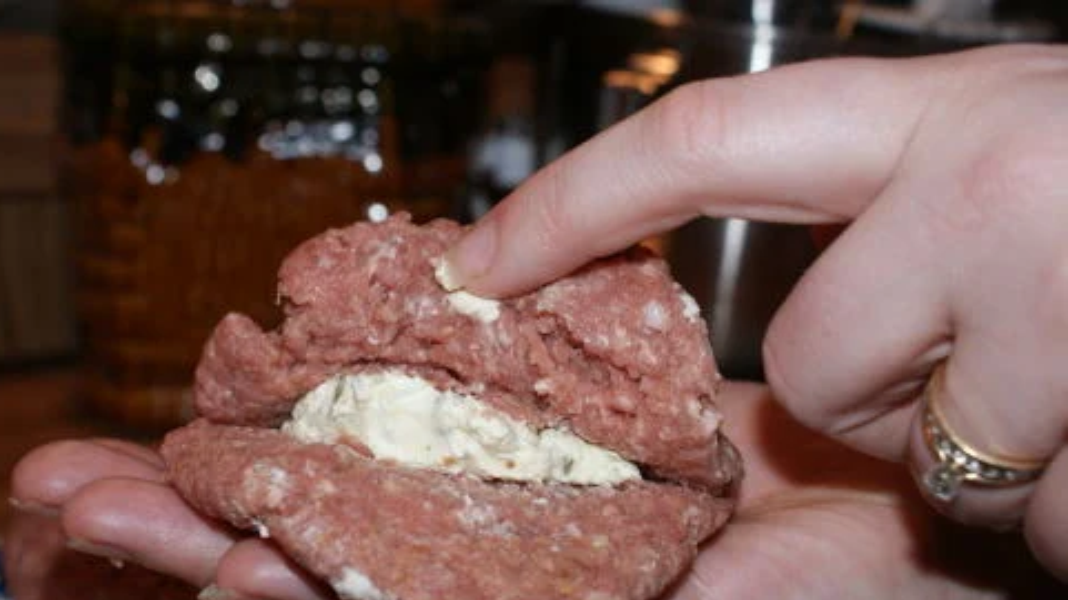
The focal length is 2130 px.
Operator: What would a ruler say the cream cheese filling is, lengthwise? No need to be exact. Write numbers in words.
Robot: two inches
